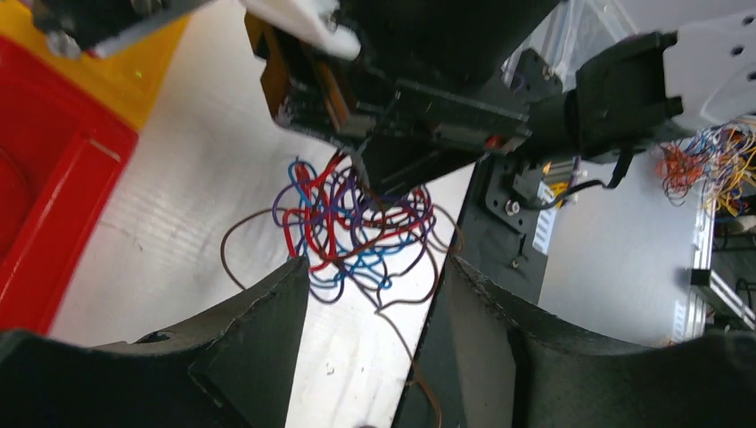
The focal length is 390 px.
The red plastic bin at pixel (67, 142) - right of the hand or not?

No

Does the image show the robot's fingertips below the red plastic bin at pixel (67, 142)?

Yes.

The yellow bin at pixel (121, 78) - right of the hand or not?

No

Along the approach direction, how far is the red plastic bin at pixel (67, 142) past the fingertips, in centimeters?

Roughly 5.2 centimeters ahead of the tips.

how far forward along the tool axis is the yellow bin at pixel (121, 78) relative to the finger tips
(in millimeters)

77 millimeters along the approach axis.

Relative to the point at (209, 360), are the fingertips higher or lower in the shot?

The fingertips are higher in the shot.

